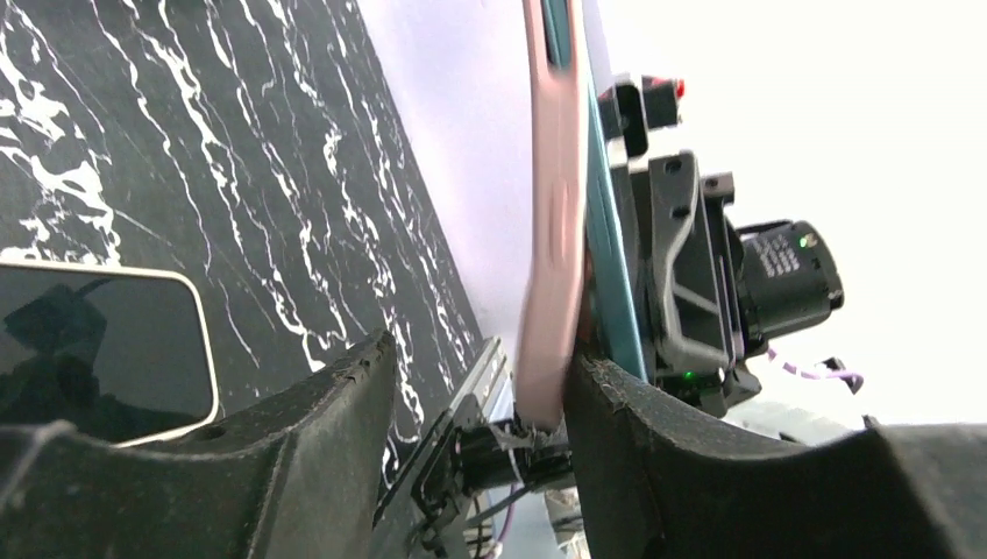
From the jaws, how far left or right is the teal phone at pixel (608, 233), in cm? 3.4 centimeters right.
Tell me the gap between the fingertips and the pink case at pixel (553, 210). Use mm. Around 51 millimeters.
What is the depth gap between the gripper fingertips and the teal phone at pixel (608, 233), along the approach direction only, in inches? Around 0.4 inches.
